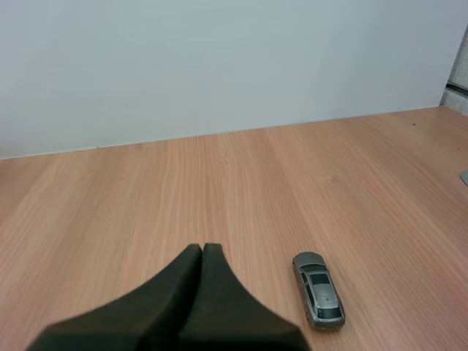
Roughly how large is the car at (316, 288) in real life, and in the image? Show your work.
Real size ~ 6.6 cm
Endpoints: (304, 252), (330, 329)
Size in the image = sqrt((330 - 304)**2 + (329 - 252)**2) = 81 px
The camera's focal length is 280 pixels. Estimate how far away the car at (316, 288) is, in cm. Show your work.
Distance from the camera = focal length * real size / size in the image = 280 * 6.6 / 81 = 22.8 cm
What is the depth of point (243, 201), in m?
0.340
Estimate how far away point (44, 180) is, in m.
0.409
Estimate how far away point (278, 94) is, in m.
0.464
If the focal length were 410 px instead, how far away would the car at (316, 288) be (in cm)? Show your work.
Distance from the camera = focal length * real size / size in the image = 410 * 6.6 / 81 = 33.4 cm
